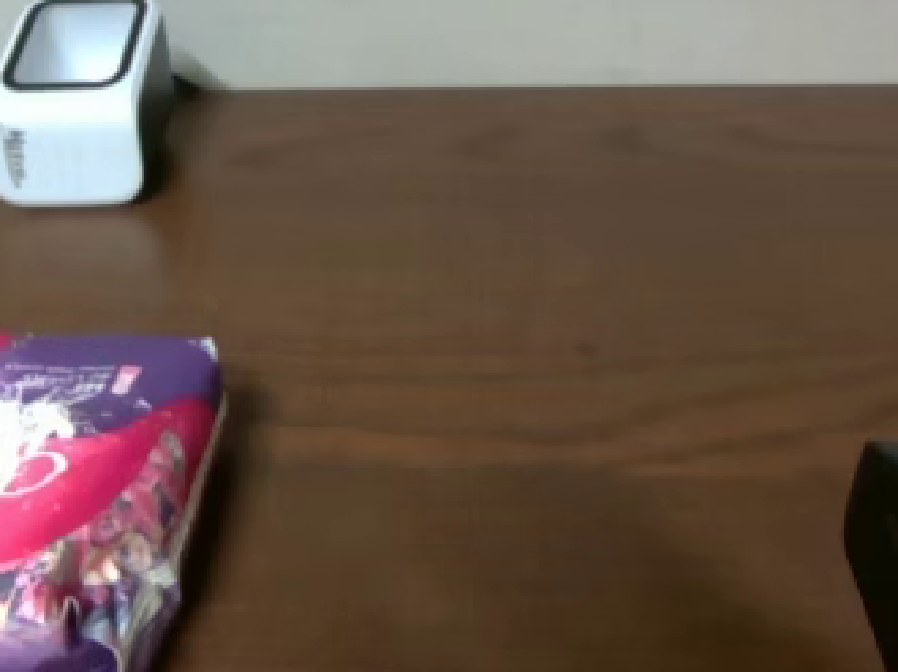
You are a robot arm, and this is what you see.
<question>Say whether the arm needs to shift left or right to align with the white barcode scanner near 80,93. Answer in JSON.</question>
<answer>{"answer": "left"}</answer>
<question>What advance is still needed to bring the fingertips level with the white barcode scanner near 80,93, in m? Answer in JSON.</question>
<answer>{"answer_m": 0.382}</answer>
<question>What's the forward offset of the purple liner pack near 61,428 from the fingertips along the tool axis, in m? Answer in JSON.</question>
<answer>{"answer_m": 0.135}</answer>
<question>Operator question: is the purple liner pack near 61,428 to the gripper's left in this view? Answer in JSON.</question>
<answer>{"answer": true}</answer>
